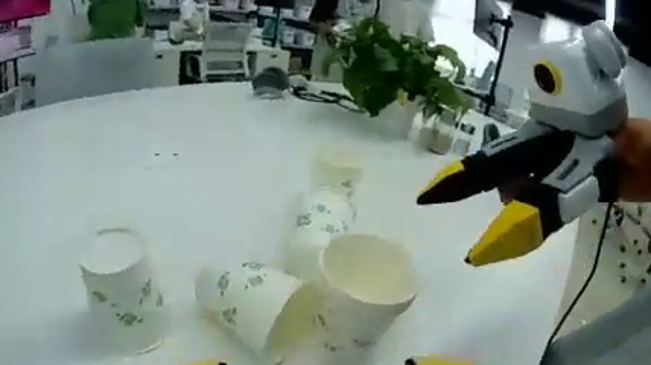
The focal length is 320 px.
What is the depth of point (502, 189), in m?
0.24
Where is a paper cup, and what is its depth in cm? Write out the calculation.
Pixel: (368, 282)
Edges: (366, 234), (366, 347)
Apparent span = 347 - 234 = 113 px
True span ≈ 8.6 cm
Depth = focal length * true span / apparent span = 320 * 8.6 / 113 = 24.4 cm
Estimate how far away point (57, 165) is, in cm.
43.0
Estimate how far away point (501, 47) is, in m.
1.79
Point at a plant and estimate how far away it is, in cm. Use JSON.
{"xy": [385, 69], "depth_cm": 69.0}
